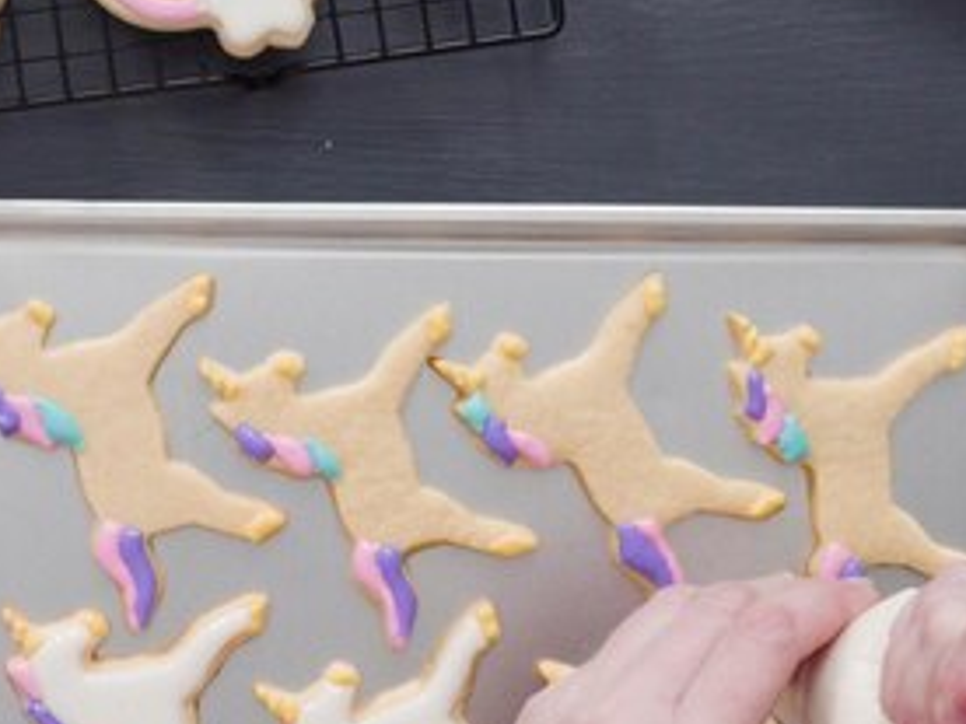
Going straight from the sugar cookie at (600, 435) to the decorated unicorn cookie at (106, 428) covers 6 inches.
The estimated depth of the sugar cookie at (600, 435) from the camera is 42 inches.
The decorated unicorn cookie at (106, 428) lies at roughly 42 inches from the camera.
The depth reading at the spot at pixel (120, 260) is 42 inches.
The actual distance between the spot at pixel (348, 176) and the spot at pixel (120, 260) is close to 3 inches.
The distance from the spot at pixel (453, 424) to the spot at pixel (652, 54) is 6 inches.
